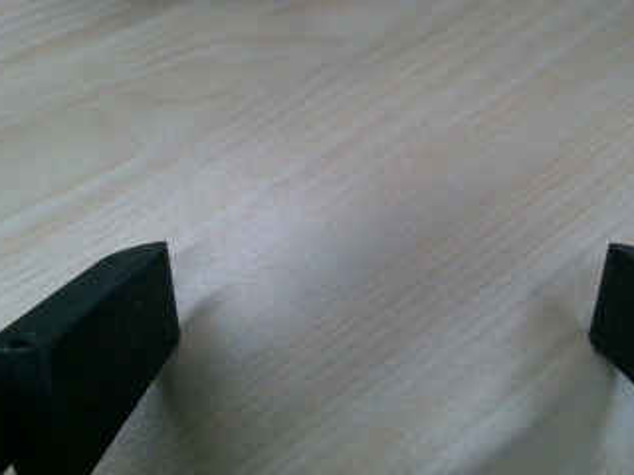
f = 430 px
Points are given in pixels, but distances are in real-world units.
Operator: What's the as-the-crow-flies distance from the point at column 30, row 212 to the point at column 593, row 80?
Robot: 0.155 m
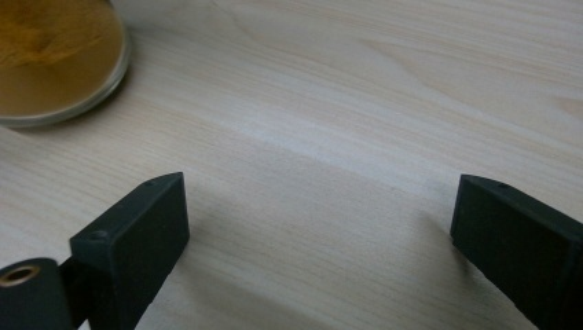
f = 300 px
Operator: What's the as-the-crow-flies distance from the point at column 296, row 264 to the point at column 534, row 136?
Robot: 0.085 m
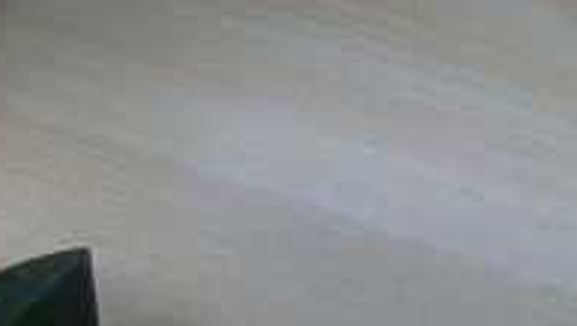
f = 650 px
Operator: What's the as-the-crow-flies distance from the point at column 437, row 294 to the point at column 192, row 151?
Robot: 0.040 m
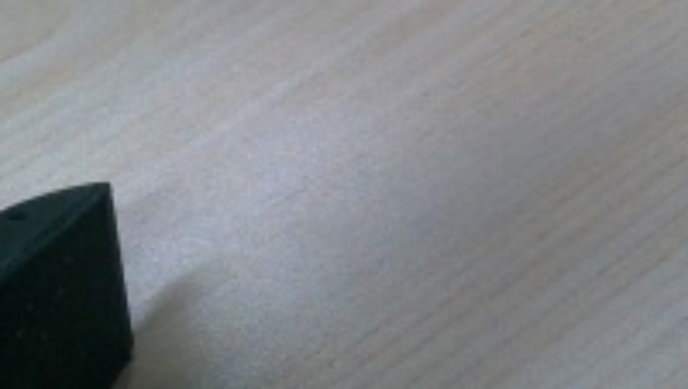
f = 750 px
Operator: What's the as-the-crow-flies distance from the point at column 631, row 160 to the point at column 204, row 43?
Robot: 0.063 m
